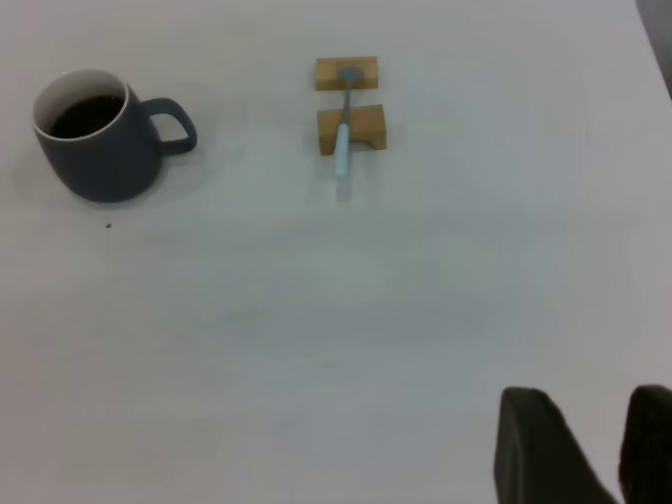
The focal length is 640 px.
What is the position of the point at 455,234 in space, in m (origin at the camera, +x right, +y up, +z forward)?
(0.105, 0.019, 0.538)

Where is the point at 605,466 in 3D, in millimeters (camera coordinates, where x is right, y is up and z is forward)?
(187, -143, 440)

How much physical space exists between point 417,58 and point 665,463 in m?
0.576

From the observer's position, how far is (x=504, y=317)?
0.498 metres

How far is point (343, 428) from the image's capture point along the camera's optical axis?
0.463 meters

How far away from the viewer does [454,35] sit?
652 mm

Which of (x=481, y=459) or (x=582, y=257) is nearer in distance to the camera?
(x=481, y=459)

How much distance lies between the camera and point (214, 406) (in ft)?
1.560

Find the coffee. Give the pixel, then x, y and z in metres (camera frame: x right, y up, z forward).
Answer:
(82, 116), at (-0.210, 0.120, 0.545)

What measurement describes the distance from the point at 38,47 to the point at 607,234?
0.586 m

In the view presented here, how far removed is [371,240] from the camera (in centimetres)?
53.9

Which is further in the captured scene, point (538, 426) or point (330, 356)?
point (330, 356)

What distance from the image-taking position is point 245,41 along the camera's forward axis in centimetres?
66.3

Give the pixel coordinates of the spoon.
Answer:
(341, 141)

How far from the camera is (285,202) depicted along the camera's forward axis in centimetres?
56.3

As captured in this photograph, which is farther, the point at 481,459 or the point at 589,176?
the point at 589,176

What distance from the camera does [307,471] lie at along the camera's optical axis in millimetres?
449

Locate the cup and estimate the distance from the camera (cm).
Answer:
[100,163], 52.1 cm

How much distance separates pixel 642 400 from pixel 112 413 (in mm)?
427

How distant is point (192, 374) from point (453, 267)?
22.4 centimetres
